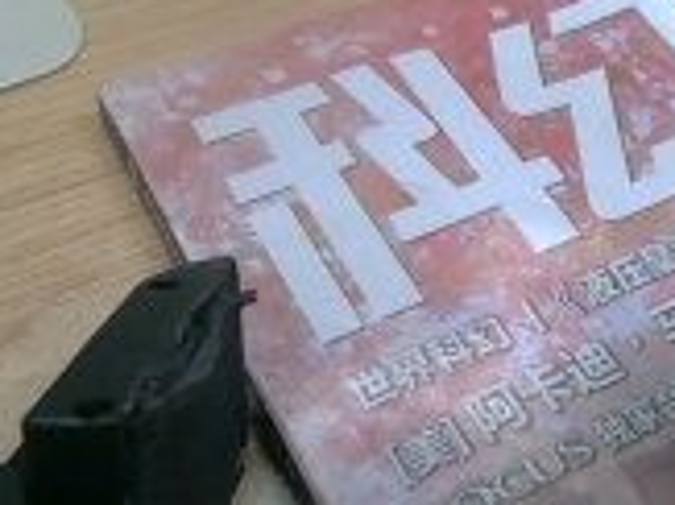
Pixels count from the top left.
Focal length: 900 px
### If you stretched a string from pixel [147, 498] straight to pixel [254, 370], how long would it be? (in centimetres) Digits only.
4.1

### Camera-to-pixel [581, 254] range? (in centimetres) Digits only.
11.9

### Looking at this photo, is pixel [254, 370] or pixel [76, 142] farther from where the picture was taken?
pixel [76, 142]

### If you stretched a string from pixel [325, 403] straight to pixel [581, 254], how long would it be? (in centimetres) Digits only.
4.0

### Measure the straight-line distance from pixel [407, 146] to pixel [445, 300]. (in centimetres) Digits only.
2.5

### I want to know how far pixel [445, 300] is from the camera. (in centimetres) Digits only.
11.5

### How far into the scene is pixel [325, 403], counting from the camera? (in centimetres) Digits only.
10.6

